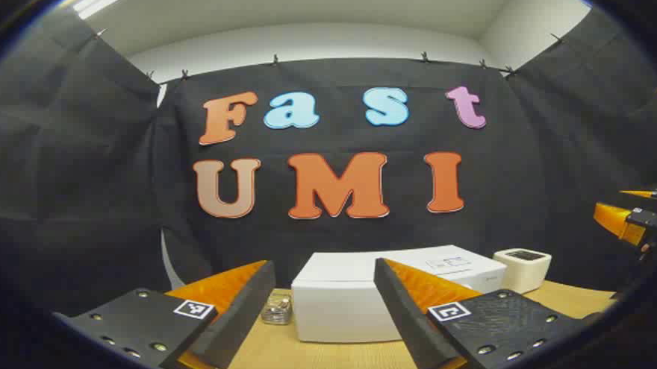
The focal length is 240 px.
Prompt: How much distance separates the camera from the microwave oven at (355, 302) (meters)? Answer in JSON.
Response: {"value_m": 0.441}

Prompt: For the point at (463, 21) and the point at (217, 147), which is farther from the camera? Answer in JSON.
Response: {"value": "point at (463, 21)"}

Prompt: Tell me the distance between the camera and the point at (427, 5). Give it in meters. Answer in JSON.
Response: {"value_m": 1.354}

Prompt: The point at (240, 1) is how far from the camera (meters)? Answer in JSON.
Response: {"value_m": 1.234}

